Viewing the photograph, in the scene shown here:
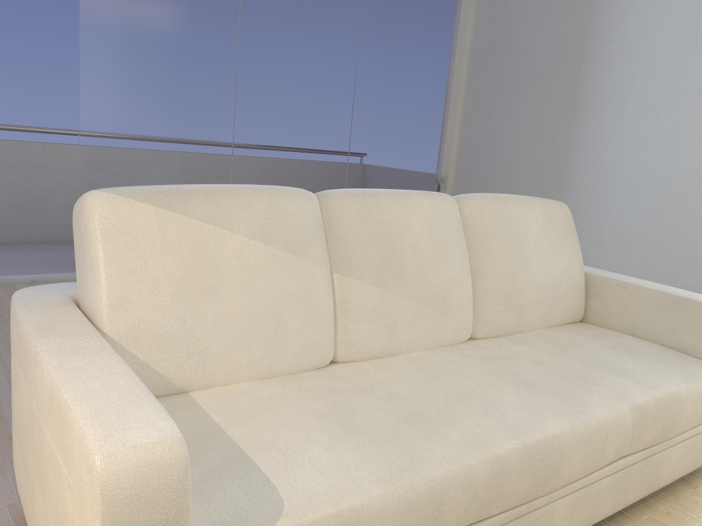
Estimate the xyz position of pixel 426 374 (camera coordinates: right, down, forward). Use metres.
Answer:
(0.21, 0.31, 1.68)

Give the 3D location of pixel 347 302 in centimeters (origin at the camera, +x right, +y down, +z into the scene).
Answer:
(-1, 11, 173)

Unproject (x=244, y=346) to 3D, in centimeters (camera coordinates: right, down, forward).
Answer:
(-26, 21, 151)

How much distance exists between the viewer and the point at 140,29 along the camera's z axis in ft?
12.1

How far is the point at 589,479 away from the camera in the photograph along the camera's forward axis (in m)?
1.58

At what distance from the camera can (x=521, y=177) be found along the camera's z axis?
16.0 ft

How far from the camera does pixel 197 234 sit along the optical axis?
1472mm

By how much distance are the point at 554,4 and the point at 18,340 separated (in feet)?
14.7

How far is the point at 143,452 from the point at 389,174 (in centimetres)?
439

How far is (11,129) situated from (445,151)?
3.41 m

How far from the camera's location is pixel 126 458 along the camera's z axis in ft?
2.72

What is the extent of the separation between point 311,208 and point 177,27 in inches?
105

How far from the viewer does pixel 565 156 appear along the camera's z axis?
14.9ft

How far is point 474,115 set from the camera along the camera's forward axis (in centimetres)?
522

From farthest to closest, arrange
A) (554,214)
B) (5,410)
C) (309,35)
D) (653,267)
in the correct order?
1. (309,35)
2. (653,267)
3. (554,214)
4. (5,410)

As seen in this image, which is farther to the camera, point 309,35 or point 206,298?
point 309,35

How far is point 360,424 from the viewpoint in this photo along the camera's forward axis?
4.42 ft

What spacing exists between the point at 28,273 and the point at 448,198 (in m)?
2.80

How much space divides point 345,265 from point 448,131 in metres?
3.88

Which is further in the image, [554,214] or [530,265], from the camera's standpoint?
[554,214]

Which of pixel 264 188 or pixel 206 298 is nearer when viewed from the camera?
pixel 206 298

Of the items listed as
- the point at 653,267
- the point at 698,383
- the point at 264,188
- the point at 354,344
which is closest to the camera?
the point at 264,188

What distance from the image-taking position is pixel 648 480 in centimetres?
180
